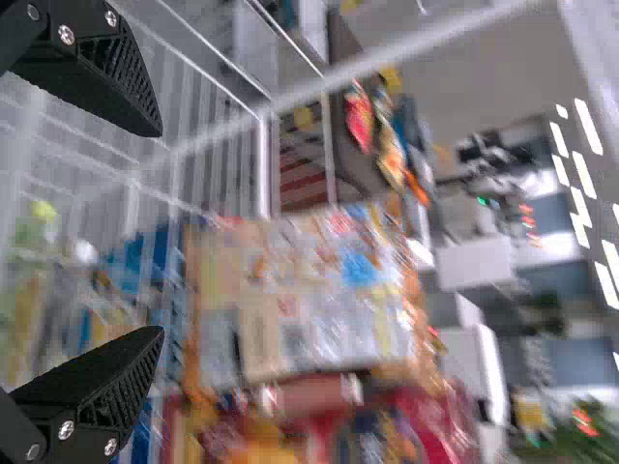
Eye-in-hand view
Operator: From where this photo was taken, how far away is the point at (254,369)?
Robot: Somewhere near 11.3 in.
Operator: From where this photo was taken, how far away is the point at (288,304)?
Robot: Somewhere near 12.0 in.
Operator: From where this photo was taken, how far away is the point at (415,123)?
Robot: Somewhere near 64.4 in.
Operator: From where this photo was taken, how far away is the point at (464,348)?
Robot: Somewhere near 119.9 in.
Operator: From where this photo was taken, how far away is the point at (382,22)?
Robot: Somewhere near 72.9 in.
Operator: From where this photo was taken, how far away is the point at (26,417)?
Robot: Somewhere near 3.5 in.
